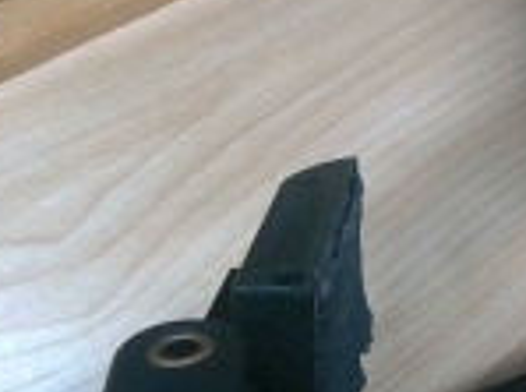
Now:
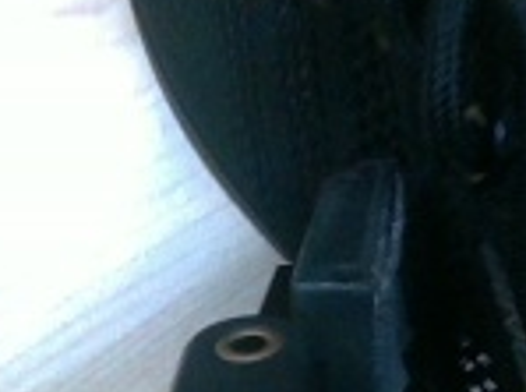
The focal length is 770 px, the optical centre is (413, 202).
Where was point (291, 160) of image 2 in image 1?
hidden
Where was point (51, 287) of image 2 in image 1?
out of view
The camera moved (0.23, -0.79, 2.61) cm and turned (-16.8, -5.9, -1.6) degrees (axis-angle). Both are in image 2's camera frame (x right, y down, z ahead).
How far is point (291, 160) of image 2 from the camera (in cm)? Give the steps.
Match in image 1: hidden, so can't triangulate
Estimated depth ≈ 14.1 cm
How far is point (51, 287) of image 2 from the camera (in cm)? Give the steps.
Match in image 1: out of view, so can't triangulate
Estimated depth ≈ 17.9 cm
